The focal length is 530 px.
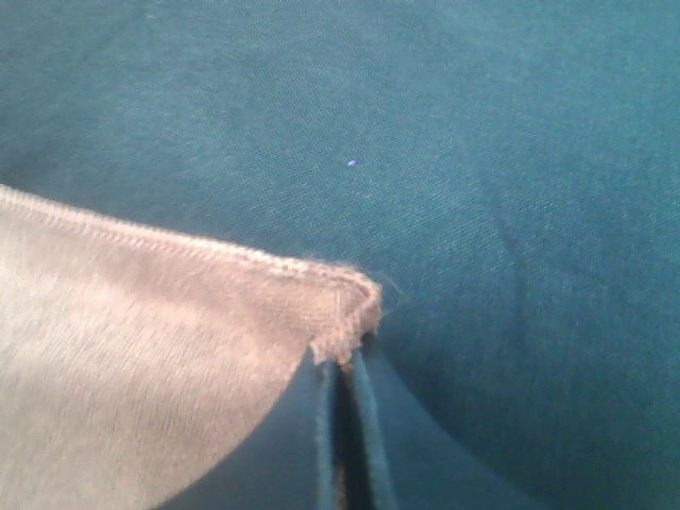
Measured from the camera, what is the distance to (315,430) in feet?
0.26

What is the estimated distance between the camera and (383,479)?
0.218ft

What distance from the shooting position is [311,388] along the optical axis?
0.303ft

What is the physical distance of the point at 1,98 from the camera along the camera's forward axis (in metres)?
0.29

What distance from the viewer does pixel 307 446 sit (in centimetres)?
7.4

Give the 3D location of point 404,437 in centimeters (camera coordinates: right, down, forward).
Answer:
(0.9, 2.9, 7.7)

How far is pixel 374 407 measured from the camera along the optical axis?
86 mm

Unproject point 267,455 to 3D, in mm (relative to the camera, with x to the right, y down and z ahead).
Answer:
(-10, 30, 72)

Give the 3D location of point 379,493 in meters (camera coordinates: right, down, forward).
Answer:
(0.005, 0.030, 0.063)

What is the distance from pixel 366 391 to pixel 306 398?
0.01 meters

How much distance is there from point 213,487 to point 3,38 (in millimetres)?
341

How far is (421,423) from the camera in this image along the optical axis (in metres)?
0.08

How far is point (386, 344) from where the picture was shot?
21.4 centimetres

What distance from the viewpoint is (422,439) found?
3.04 inches

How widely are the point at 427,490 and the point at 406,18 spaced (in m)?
0.29
